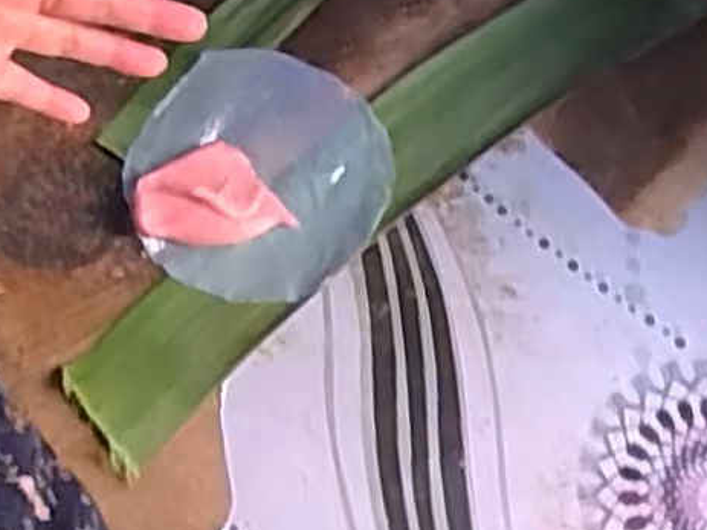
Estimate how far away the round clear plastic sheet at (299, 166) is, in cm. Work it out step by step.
Edge pixels: (123, 176), (394, 176)
Real span ≈ 14.7 cm
Apparent span = 394 - 123 = 271 px
Focal length ≈ 1070 px
Depth = focal length * real span / apparent span = 1070 * 14.7 / 271 = 58.0 cm
